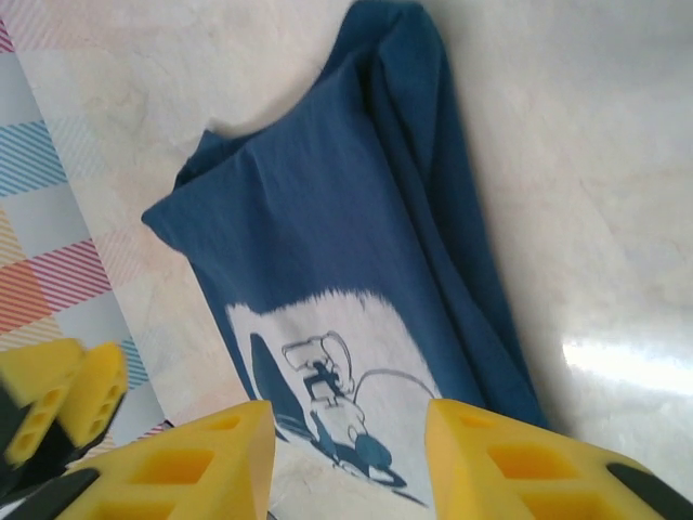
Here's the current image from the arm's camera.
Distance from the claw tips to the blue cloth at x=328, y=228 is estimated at 10.4 centimeters.
